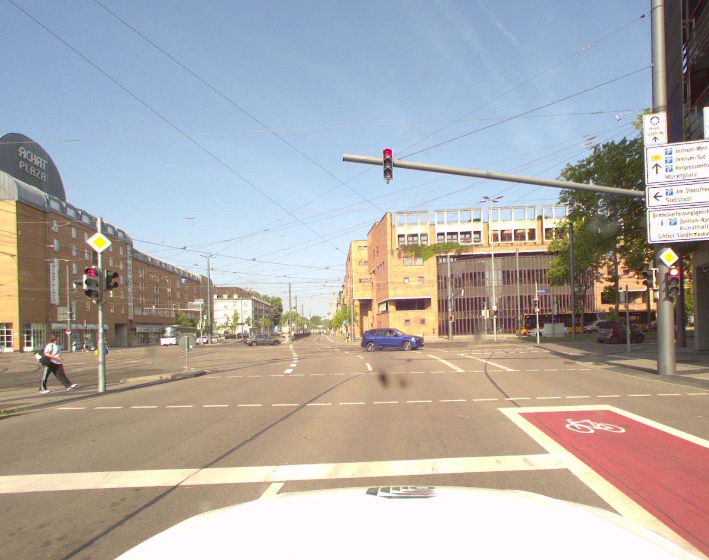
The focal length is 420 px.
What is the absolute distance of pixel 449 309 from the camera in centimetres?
5768

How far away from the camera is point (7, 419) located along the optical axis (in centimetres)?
777

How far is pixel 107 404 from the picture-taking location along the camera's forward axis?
9234 mm

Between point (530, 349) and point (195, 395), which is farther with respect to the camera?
point (530, 349)

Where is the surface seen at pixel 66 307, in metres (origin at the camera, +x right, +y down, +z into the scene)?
(-42.70, 4.47, 67.95)

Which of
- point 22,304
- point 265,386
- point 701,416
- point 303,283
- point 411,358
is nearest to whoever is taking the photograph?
point 701,416

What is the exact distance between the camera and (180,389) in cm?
1156

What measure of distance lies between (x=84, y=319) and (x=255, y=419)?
77.0 meters

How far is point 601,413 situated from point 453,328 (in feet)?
194

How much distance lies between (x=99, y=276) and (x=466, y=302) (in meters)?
62.7

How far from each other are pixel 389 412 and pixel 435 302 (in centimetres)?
5981

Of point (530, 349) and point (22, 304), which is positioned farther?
point (22, 304)

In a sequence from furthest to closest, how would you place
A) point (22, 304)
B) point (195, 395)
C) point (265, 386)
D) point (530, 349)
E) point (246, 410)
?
point (22, 304), point (530, 349), point (265, 386), point (195, 395), point (246, 410)

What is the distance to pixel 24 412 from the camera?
8293 millimetres

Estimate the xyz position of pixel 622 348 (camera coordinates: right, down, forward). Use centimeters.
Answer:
(1613, 398, 2347)

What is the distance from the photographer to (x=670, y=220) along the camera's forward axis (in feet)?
38.9

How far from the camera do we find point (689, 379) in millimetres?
10253

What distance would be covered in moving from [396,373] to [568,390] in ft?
20.1

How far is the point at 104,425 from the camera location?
7.13 metres

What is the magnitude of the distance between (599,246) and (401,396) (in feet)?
98.7

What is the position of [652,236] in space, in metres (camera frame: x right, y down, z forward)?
(8.93, -1.28, 11.94)

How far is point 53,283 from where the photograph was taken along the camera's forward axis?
210 feet

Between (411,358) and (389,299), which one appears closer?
(411,358)
